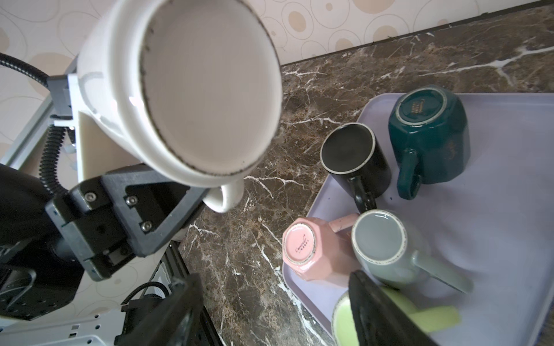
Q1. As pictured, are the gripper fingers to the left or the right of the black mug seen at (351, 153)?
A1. Left

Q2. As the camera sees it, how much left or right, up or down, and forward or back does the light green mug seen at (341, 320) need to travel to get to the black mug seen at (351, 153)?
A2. 3.9 centimetres to the right, 15.8 centimetres up, 7.8 centimetres forward

